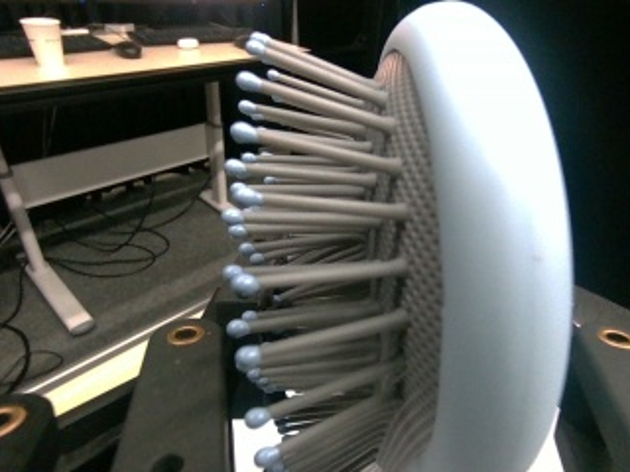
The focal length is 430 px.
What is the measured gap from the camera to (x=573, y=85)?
1.09 m

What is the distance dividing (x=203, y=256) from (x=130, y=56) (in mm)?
779

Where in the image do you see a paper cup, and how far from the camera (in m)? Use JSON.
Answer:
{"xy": [40, 40], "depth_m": 0.984}

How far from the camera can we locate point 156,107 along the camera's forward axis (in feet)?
5.59

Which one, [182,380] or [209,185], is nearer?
[182,380]

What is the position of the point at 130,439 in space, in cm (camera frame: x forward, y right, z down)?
(5.7, -2.4, 2.7)

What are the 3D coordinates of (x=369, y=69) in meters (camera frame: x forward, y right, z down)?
(1.427, 0.183, -0.559)

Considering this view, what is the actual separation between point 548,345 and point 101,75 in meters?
1.09

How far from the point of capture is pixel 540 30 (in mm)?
1098

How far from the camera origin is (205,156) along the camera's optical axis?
73.06 inches

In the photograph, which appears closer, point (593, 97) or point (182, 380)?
point (182, 380)

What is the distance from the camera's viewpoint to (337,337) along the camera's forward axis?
74 mm

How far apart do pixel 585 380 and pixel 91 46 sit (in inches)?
53.96

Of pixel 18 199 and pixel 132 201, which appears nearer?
pixel 18 199

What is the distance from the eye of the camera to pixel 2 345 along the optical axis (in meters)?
1.30

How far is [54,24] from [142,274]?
0.84 meters

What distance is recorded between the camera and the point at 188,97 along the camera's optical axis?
1.80 meters

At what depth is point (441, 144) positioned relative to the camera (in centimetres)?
6.0
